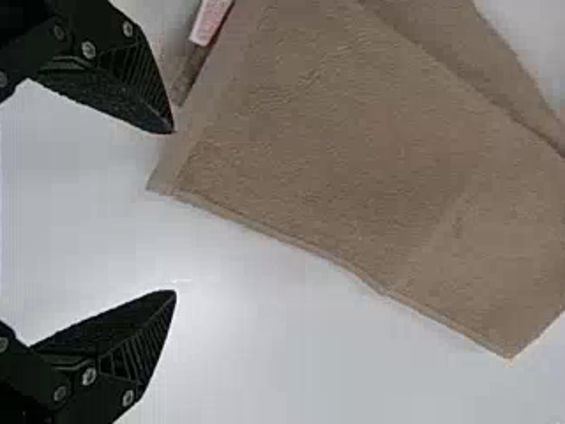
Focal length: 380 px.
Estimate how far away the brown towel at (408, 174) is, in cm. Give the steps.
Actual size ≈ 16.6 cm
Edge pixels: (360, 275), (456, 74)
Apparent size = √((456 - 360)² + (275 - 74)²) = 223 px
Depth = focal length × actual size / apparent size = 380 × 16.6 / 223 = 28.3 cm
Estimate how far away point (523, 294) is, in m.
0.348
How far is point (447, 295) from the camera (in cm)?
33.7
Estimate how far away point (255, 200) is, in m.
0.275
